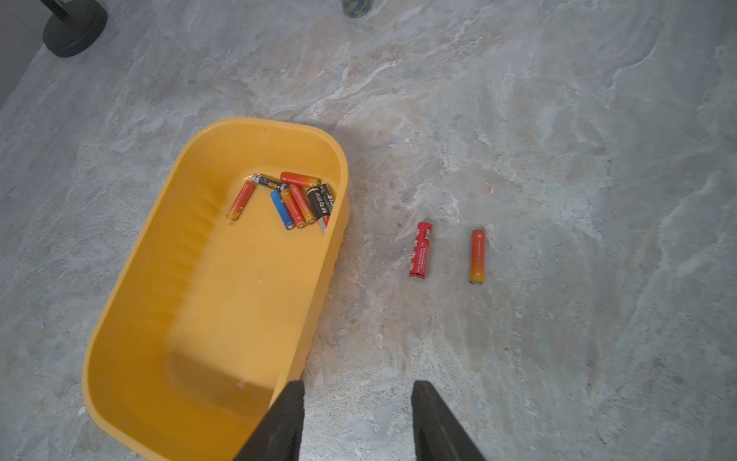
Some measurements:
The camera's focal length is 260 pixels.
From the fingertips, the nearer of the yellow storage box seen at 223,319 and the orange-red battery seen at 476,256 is the orange-red battery.
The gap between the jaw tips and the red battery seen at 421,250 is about fifteen centimetres.
